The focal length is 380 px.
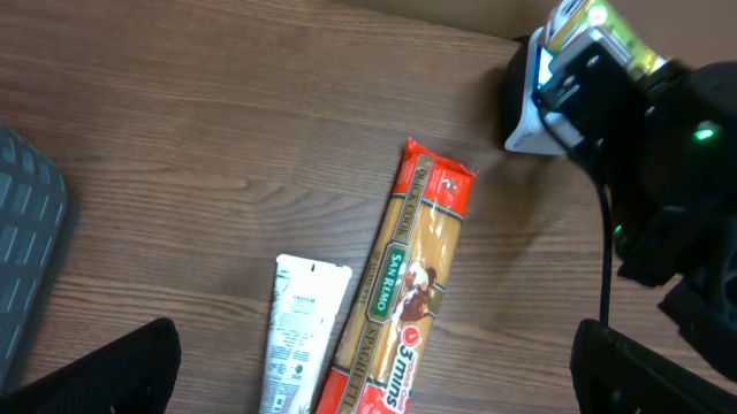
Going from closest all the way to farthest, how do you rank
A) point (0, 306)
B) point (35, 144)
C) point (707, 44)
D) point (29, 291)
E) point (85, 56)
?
point (0, 306)
point (29, 291)
point (35, 144)
point (85, 56)
point (707, 44)

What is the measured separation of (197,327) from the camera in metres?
0.36

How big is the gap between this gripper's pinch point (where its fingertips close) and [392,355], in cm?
26.1

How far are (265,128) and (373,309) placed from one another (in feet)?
0.77

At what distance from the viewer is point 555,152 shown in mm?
451

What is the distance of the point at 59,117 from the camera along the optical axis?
1.288ft

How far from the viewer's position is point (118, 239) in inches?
14.56

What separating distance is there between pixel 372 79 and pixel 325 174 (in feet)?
0.45

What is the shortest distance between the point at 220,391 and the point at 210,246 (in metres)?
0.14

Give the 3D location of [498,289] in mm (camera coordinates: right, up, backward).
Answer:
(140, -90, -413)

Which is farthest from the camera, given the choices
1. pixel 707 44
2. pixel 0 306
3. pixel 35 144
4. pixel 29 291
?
pixel 707 44

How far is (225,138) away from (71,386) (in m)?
0.38

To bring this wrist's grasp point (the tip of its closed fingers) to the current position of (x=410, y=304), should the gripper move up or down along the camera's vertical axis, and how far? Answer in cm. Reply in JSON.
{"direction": "down", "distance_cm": 5.6}

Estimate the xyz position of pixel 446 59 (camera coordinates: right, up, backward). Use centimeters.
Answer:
(9.7, 19.3, -48.2)

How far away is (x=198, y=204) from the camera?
0.39 m

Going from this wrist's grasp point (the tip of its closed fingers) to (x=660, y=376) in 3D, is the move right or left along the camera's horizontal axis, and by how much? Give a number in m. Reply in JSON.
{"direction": "right", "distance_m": 0.051}

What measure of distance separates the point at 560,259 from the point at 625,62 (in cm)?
23.1

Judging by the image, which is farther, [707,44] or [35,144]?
[707,44]

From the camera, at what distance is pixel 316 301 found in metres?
0.36

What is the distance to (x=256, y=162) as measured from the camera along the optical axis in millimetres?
410

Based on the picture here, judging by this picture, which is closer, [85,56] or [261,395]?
[261,395]

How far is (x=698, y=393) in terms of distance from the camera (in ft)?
0.20

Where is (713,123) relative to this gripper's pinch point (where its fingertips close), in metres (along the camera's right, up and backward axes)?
(0.170, 0.075, -0.087)

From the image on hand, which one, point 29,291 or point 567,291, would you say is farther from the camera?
point 567,291

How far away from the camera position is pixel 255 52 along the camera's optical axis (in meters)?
0.45

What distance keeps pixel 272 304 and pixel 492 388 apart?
0.793 feet

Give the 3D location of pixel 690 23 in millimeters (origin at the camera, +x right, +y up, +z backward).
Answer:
(385, 223, -447)
